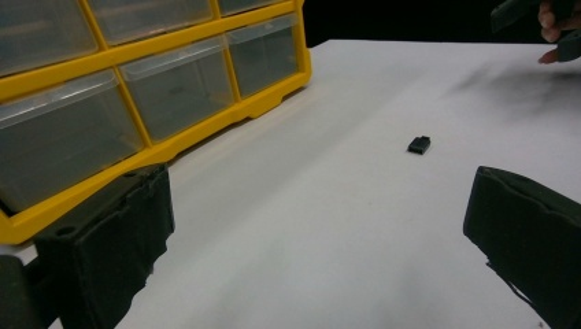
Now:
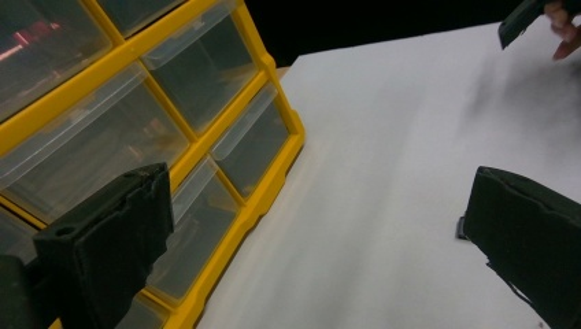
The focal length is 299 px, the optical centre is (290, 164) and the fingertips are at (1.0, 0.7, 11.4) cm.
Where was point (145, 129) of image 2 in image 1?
out of view
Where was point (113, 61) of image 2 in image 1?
out of view
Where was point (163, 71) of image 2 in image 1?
out of view
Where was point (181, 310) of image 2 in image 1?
[155, 147]
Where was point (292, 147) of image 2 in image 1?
[296, 79]
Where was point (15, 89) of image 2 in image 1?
out of view
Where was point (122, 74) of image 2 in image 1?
out of view
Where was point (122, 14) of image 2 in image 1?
out of view
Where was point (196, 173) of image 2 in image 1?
[208, 40]
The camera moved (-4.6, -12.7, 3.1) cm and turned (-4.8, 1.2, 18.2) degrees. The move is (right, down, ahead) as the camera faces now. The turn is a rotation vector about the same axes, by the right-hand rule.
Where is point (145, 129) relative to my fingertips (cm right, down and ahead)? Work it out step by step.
Same point in image 1: out of view, so can't triangulate
Depth by eye ≈ 23.4 cm
Right of the camera = (x − centre x) × depth ÷ focal length = (145 − 290) × 23.4 ÷ 299 = -11.3 cm
Down from the camera = (y − centre y) × depth ÷ focal length = (129 − 164) × 23.4 ÷ 299 = -2.7 cm
From the fingertips = (right, down, depth) − fingertips = (-11.3, -2.7, 23.4) − (1.0, 0.7, 11.4) = (-12.3, -3.4, 12.0) cm
Would closing now pinch that exact spot? no
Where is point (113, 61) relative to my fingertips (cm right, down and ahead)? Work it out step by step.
Same point in image 1: out of view, so can't triangulate
Depth by eye ≈ 20.3 cm
Right of the camera ≈ -12.2 cm
Down from the camera ≈ -7.1 cm
From the fingertips = (right, down, depth) − fingertips = (-12.2, -7.1, 20.3) − (1.0, 0.7, 11.4) = (-13.2, -7.8, 8.9) cm
Would closing now pinch that exact spot? no
